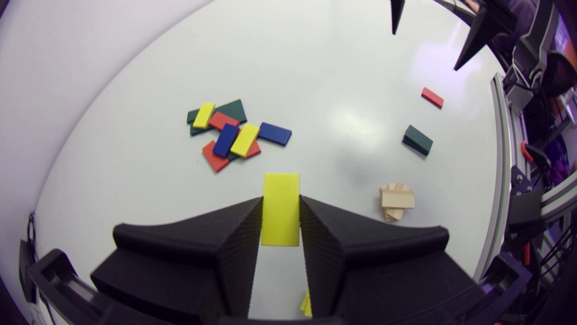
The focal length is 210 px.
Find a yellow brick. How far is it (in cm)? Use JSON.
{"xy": [280, 216], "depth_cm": 12.7}
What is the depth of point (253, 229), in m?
0.097
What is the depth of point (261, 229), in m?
0.125
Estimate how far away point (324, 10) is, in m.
0.426
